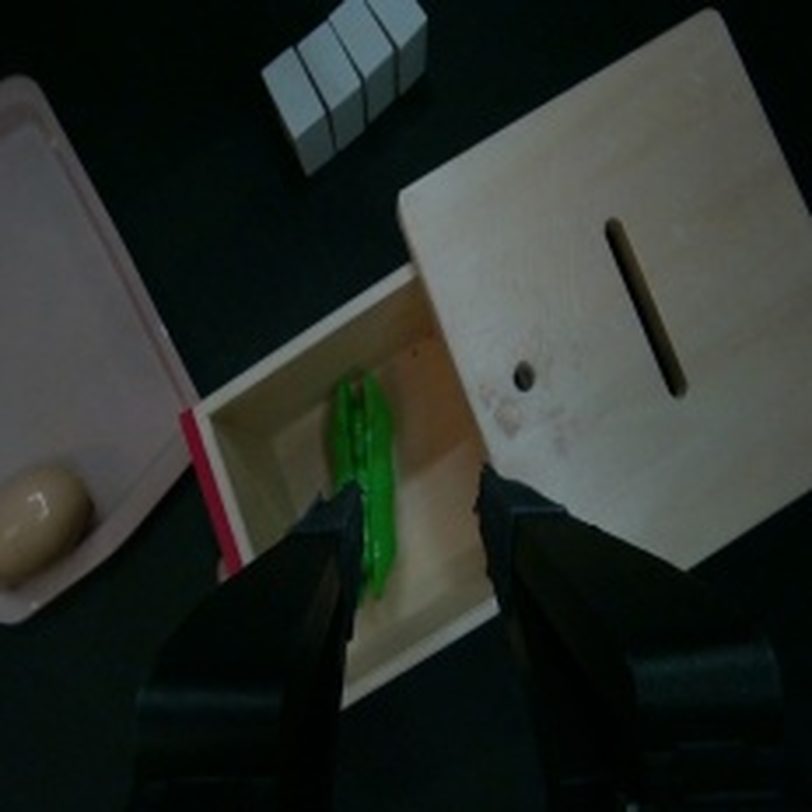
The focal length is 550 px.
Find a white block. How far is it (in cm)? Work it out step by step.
Location: (302, 117)
Edge pixels: (281, 120), (319, 102)
Size in pixels = √((319 - 281)² + (120 - 102)²) = 42 px
Physical size ≈ 2.2 cm
Distance = focal length · physical size / size in pixels = 550 · 2.2 / 42 = 28.8 cm
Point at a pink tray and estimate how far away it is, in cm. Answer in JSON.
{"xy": [57, 348], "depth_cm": 31.0}
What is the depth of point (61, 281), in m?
0.314
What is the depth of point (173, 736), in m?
0.070
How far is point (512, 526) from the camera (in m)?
0.116
